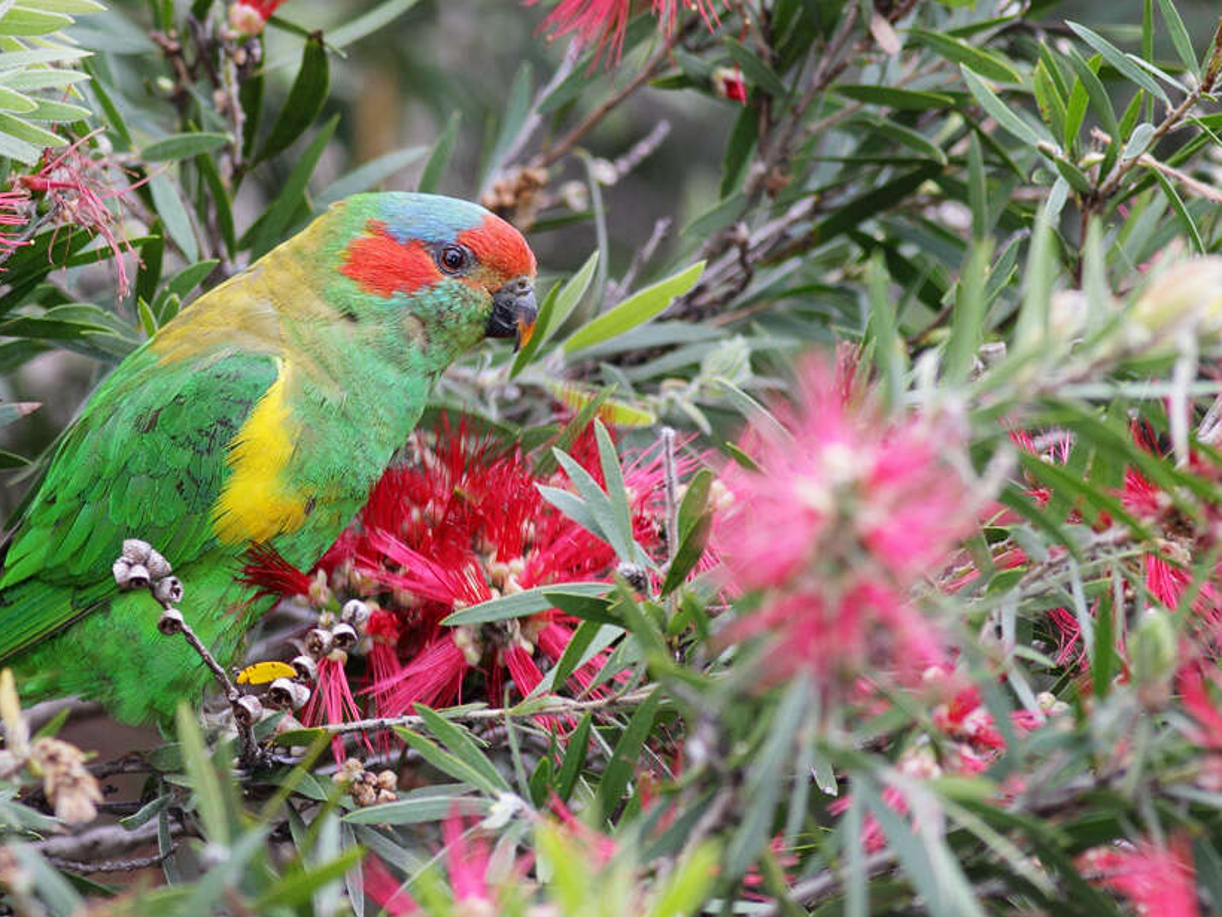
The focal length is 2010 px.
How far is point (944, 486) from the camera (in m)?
0.338
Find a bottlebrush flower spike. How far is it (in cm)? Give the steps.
Location: (455, 568)
Opposite edges: (330, 621), (662, 486)
Apparent size = √((662 − 330)² + (621 − 486)²) = 358 px
Real size ≈ 9.5 cm
Distance = focal length × real size ÷ apparent size = 2010 × 9.5 ÷ 358 = 53.3 cm
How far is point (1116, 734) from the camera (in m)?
0.364
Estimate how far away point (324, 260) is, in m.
0.616
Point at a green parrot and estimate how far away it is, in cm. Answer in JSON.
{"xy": [234, 449], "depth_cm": 57.3}
